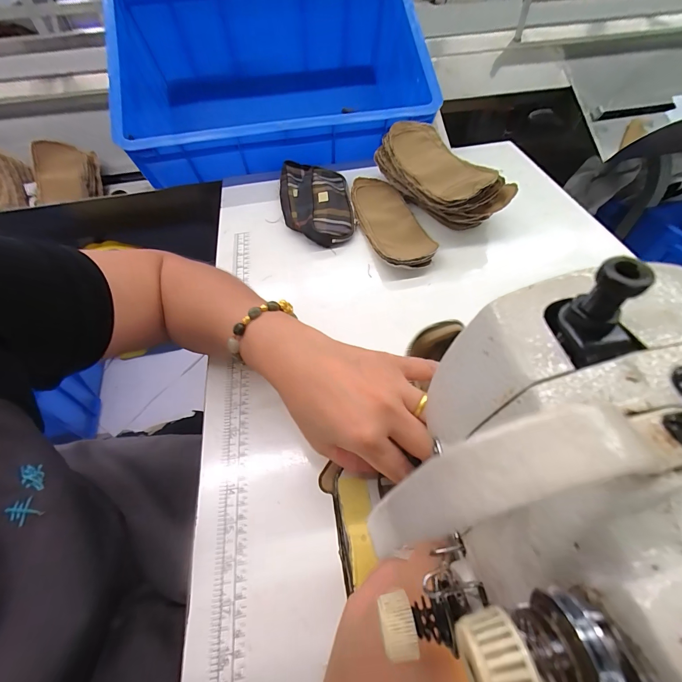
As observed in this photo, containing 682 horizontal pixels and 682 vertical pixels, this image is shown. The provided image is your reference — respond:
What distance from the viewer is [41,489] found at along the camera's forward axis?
22.3cm

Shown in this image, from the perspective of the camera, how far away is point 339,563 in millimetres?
241

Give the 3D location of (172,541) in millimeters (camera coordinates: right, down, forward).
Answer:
(-184, 219, 357)

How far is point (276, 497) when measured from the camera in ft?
0.88

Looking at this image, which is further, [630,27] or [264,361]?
[630,27]

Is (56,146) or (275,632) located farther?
(56,146)

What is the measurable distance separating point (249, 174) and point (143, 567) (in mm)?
582

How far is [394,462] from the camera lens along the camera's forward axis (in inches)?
8.79

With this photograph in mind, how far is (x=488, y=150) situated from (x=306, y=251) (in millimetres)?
410

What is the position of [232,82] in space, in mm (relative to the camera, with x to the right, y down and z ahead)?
(-240, -576, 726)

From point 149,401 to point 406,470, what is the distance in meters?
0.70

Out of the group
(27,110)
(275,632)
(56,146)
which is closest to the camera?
(275,632)

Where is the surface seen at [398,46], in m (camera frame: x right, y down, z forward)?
(0.110, -0.564, 0.625)

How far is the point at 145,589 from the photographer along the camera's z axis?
0.36m

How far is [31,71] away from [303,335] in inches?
40.20

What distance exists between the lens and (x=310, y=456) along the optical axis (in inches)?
11.22

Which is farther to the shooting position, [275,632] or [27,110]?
[27,110]

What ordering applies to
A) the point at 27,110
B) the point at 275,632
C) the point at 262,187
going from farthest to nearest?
1. the point at 27,110
2. the point at 262,187
3. the point at 275,632

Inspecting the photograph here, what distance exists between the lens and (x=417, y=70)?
0.57 metres

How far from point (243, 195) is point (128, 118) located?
22.8 cm

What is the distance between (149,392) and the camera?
29.39 inches

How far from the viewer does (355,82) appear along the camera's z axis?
75.1 cm

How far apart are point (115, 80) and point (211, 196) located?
22.1 centimetres
